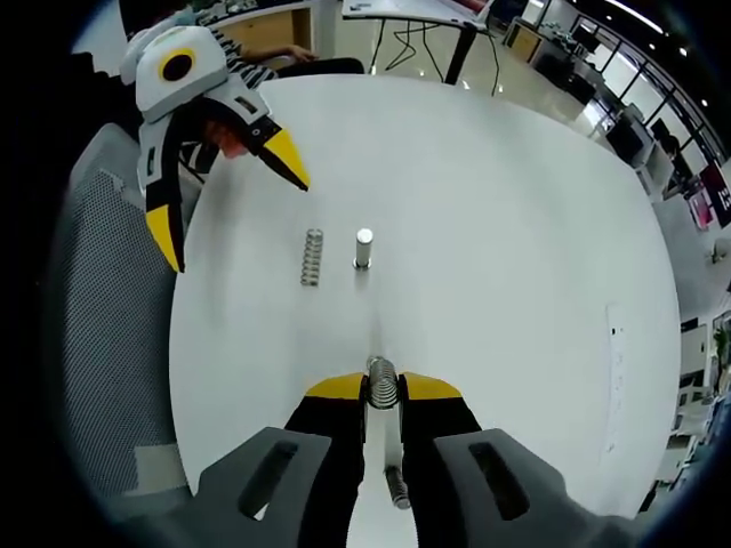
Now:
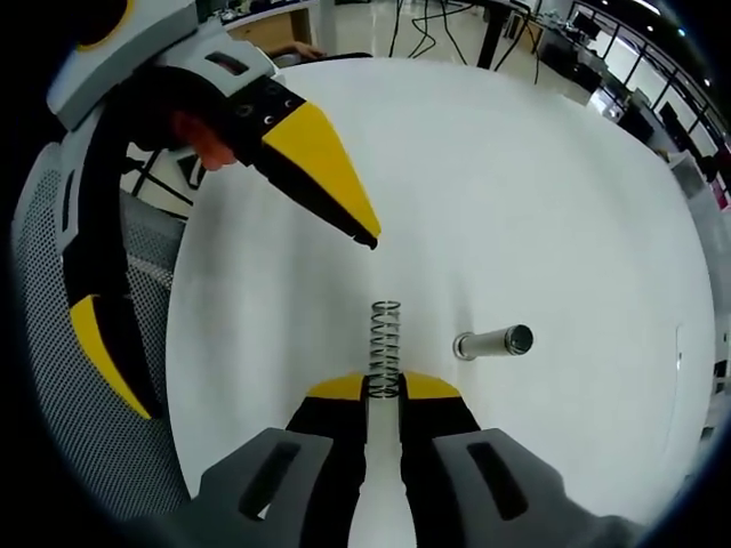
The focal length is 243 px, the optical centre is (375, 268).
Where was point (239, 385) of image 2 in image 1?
[227, 281]
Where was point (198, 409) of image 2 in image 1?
[196, 302]
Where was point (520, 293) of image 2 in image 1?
[407, 236]
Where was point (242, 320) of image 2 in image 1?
[235, 243]
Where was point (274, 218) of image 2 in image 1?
[261, 188]
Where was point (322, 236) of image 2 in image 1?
[287, 198]
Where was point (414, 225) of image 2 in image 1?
[341, 193]
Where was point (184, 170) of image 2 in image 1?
[185, 154]
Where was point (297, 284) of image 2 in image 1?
[270, 223]
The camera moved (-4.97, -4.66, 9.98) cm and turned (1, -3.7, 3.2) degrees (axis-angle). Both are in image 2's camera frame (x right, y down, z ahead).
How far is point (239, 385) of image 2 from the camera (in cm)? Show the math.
Same point in image 1: (227, 281)
Lens distortion: too large to triangulate
Depth by eye ≈ 11.8 cm
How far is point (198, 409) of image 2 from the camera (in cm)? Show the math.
Same point in image 1: (196, 302)
Lens distortion: too large to triangulate
Depth by eye ≈ 10.9 cm
